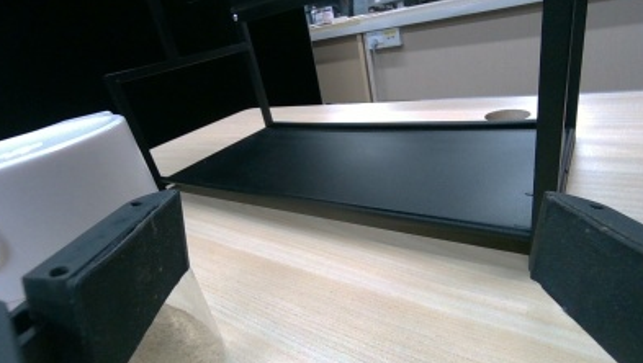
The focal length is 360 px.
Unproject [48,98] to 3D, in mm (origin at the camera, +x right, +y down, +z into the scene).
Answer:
(-858, -260, 1107)

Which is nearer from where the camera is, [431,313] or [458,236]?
[431,313]

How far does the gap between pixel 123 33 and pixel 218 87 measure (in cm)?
39.0

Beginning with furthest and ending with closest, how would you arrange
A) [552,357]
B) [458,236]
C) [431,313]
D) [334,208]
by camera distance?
[334,208] > [458,236] > [431,313] > [552,357]

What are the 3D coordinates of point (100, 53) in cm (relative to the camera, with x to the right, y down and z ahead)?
(-75.3, -43.8, 120.1)

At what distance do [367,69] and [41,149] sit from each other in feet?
5.641

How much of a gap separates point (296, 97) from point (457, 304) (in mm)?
1391

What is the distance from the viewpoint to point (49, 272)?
54mm

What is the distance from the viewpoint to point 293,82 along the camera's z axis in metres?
1.473

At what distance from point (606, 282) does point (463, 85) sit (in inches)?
65.06

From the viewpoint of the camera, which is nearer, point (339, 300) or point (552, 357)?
point (552, 357)

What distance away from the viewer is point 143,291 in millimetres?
72

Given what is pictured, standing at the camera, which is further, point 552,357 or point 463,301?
point 463,301

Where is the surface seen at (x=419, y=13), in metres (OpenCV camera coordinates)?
(0.412, -0.703, 1.474)

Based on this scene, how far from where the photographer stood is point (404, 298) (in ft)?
0.657

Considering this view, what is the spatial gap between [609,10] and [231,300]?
63.44 inches

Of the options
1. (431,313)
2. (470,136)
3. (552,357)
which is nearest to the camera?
(552,357)

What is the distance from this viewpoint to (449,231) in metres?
0.250

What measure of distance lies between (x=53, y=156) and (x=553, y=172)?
20.2 cm

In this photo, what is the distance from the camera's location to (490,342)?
0.165 meters

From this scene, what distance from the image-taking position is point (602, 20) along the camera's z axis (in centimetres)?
124.8

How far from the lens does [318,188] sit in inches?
13.13

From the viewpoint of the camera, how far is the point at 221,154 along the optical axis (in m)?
0.494
